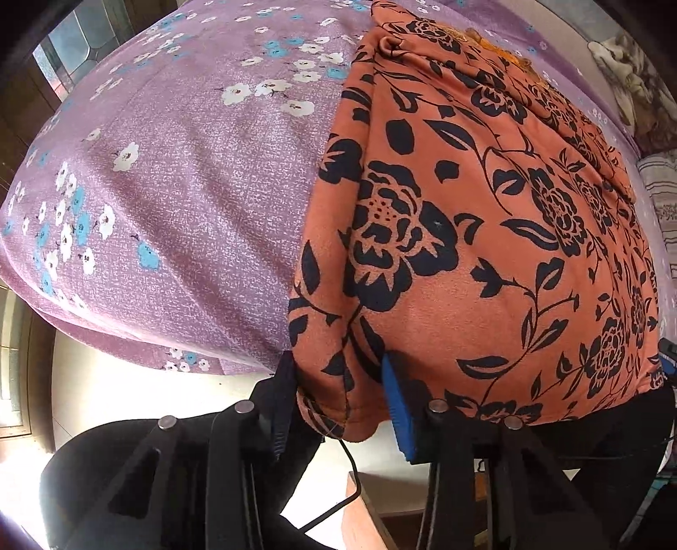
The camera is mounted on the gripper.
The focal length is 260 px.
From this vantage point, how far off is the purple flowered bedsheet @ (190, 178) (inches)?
4.4 inches

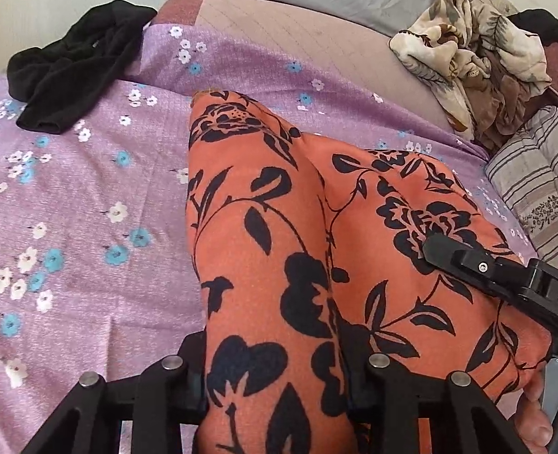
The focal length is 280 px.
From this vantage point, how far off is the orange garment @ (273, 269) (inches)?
3.5 inches

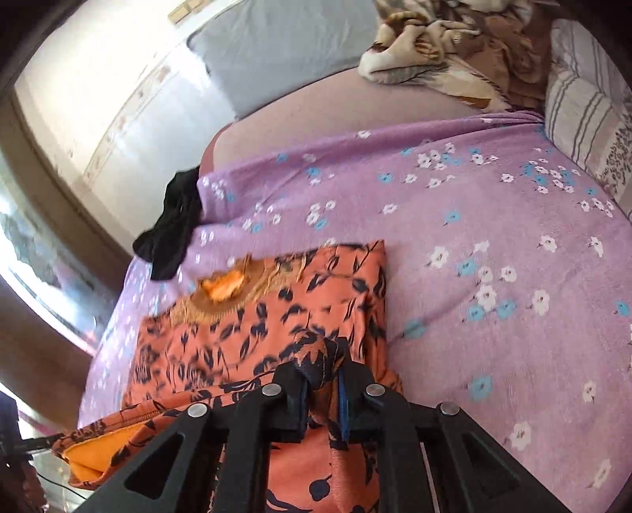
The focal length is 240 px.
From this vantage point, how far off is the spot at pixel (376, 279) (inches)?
9.7 inches

